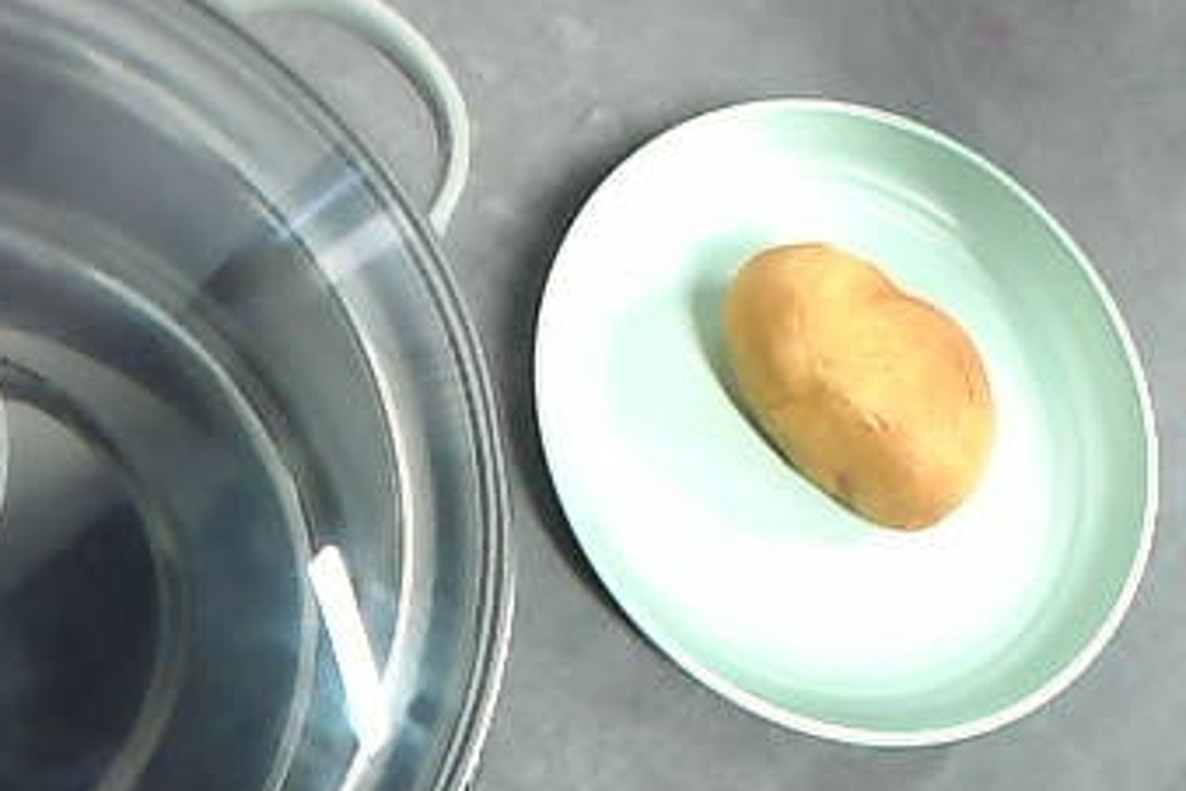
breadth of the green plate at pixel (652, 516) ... 20.2 centimeters
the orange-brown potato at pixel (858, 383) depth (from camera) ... 44.9 centimeters
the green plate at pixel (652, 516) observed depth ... 46.7 centimeters
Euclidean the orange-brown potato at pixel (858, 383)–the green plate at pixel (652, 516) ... 7.3 centimeters
